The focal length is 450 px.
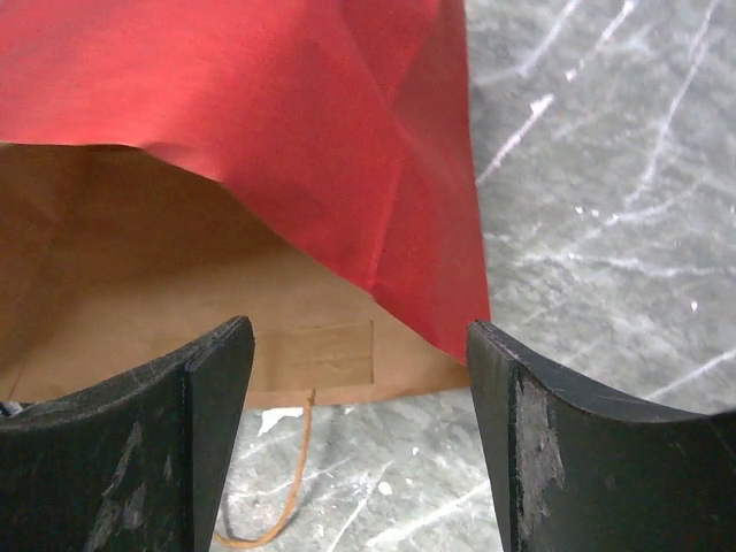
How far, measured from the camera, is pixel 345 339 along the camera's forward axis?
0.297 meters

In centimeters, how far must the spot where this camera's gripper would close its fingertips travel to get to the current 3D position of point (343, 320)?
15.6

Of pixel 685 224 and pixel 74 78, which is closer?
pixel 74 78

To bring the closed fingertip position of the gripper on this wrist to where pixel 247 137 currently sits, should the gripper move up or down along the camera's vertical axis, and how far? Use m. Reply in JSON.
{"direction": "up", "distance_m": 0.056}

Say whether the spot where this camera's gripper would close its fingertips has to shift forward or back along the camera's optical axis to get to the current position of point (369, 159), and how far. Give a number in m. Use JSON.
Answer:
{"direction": "forward", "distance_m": 0.030}

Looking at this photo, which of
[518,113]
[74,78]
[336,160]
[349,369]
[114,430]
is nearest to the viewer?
[114,430]

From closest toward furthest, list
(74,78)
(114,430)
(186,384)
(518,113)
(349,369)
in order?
(114,430) → (186,384) → (74,78) → (349,369) → (518,113)

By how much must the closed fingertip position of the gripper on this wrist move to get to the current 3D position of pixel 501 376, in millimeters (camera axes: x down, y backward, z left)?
(8, 42, -33)

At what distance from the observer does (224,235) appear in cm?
34.1

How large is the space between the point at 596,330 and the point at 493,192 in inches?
4.64

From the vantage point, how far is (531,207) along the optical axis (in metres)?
0.322

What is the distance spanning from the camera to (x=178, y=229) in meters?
0.349

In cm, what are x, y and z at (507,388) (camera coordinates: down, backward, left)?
(2.6, -10.3, -3.0)

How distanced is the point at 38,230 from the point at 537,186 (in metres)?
0.373

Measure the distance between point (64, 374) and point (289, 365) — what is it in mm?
154

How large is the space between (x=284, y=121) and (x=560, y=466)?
0.123 meters

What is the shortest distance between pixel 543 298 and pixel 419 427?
0.385 ft

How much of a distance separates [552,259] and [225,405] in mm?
249

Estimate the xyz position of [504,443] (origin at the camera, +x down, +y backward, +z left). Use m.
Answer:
(0.040, -0.106, -0.030)

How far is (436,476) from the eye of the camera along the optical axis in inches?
10.82

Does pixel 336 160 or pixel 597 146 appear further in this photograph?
pixel 597 146

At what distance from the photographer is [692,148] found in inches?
12.51

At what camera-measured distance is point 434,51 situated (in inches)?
9.56

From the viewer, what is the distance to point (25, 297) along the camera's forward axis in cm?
32.6

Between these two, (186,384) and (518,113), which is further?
(518,113)

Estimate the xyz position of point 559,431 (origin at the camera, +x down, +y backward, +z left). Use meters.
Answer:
(0.026, -0.075, -0.030)

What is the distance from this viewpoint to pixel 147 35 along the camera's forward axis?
5.26 inches
